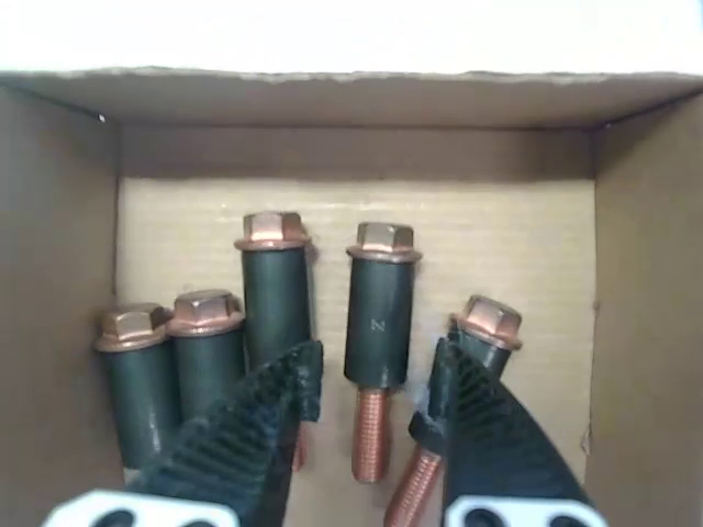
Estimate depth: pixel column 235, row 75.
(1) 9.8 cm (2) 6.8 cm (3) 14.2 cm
1
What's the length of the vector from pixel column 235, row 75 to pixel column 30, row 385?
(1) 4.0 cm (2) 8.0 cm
2
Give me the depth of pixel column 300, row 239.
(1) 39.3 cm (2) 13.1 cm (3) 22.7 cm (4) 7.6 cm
2
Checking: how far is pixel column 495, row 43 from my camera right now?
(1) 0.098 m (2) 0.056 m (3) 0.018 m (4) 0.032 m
1
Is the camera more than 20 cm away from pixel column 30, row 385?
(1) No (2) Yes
1
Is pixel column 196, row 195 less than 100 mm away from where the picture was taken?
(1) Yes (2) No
2
